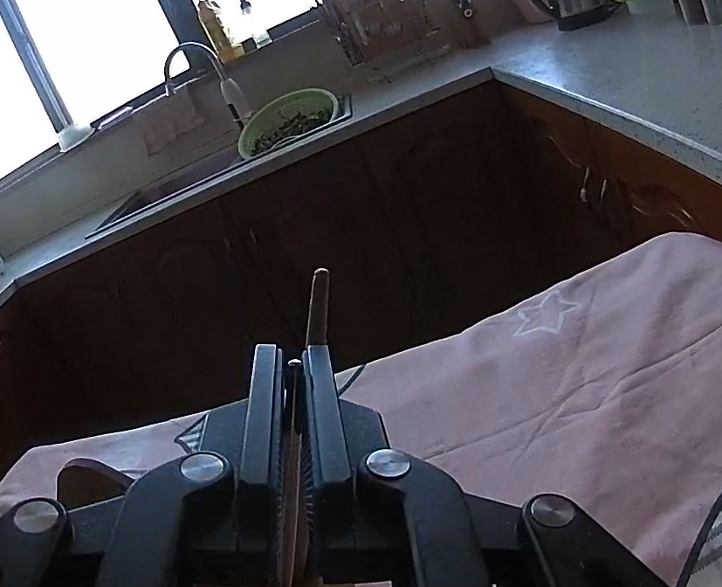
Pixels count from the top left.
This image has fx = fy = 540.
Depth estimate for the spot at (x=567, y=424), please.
30.1 cm

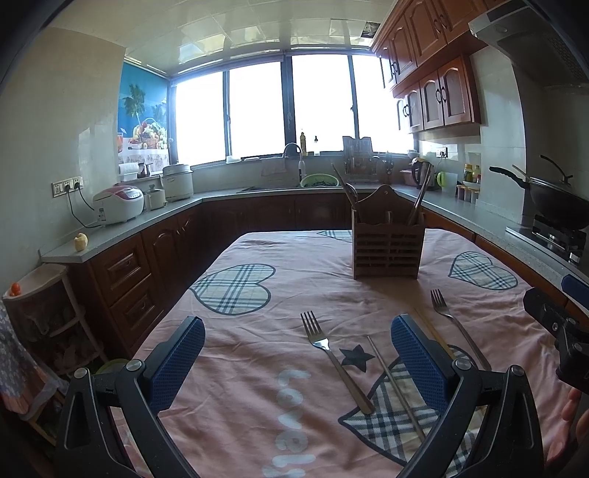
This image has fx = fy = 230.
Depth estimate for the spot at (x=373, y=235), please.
38.3 cm

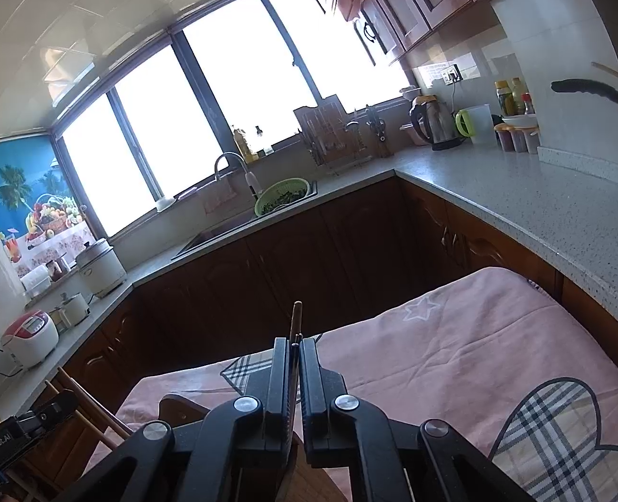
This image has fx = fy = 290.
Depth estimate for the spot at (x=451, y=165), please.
80.1 cm

